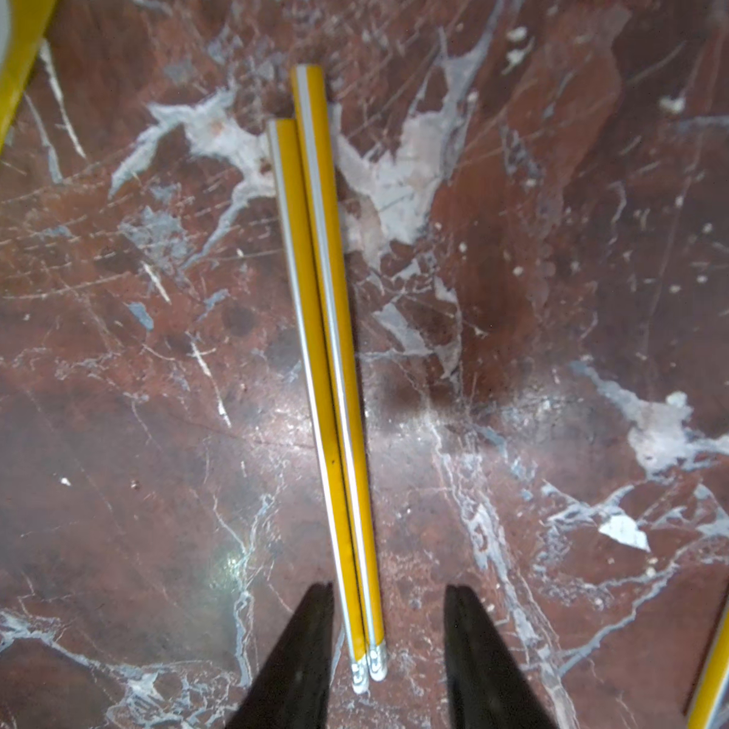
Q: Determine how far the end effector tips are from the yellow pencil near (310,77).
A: Roughly 11.1 centimeters.
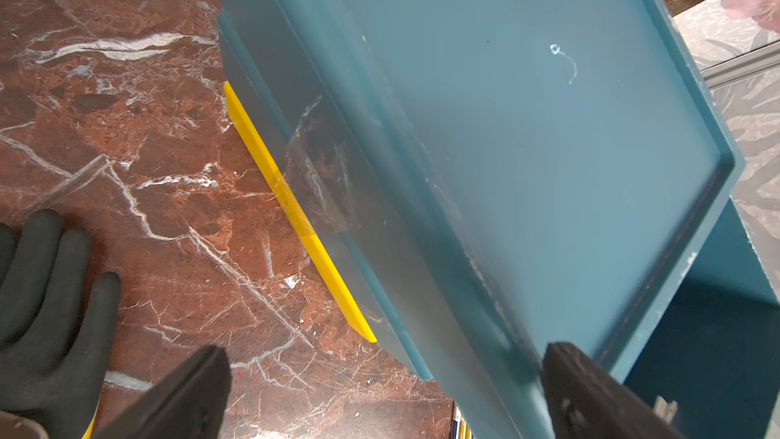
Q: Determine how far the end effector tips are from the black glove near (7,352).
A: Roughly 25.1 centimeters.
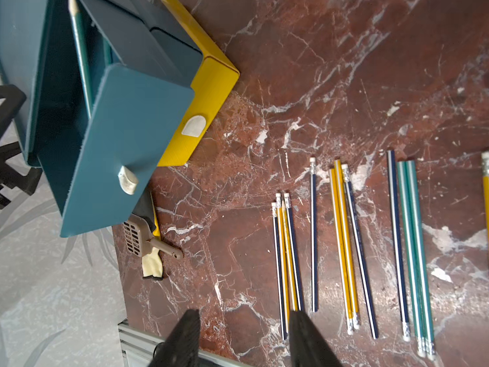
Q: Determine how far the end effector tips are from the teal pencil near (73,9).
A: Roughly 23.2 centimeters.
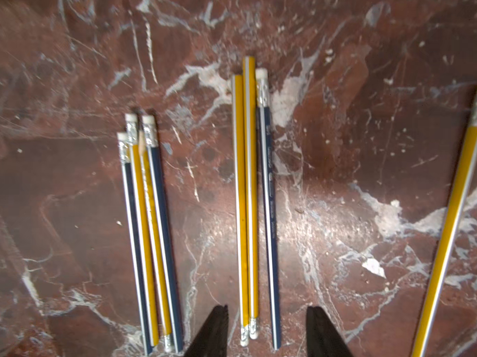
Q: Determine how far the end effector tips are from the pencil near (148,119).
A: Roughly 13.4 centimeters.
